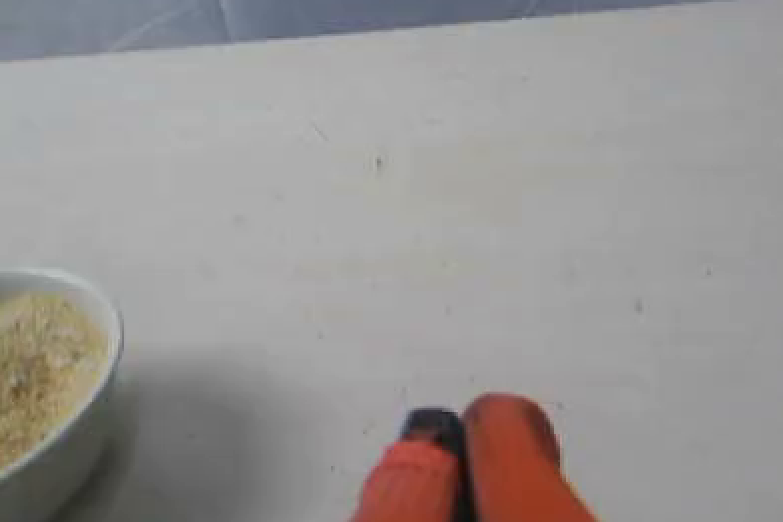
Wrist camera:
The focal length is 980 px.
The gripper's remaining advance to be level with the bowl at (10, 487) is 16.8 centimetres.
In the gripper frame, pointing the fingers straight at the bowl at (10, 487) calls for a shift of 14.2 centimetres left and 11.7 centimetres down.
